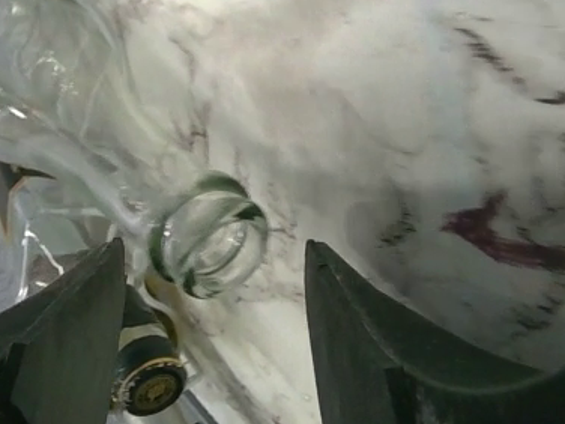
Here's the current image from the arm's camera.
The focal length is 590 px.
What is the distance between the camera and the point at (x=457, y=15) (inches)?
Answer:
3.8 in.
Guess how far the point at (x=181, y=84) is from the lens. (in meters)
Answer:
0.215 m.
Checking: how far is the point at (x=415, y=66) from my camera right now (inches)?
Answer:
4.3 in.
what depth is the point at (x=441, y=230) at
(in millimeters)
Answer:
123 mm.
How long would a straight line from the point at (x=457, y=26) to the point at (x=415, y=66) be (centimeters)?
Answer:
1.3 cm.
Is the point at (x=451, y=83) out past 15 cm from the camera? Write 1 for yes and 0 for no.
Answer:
0
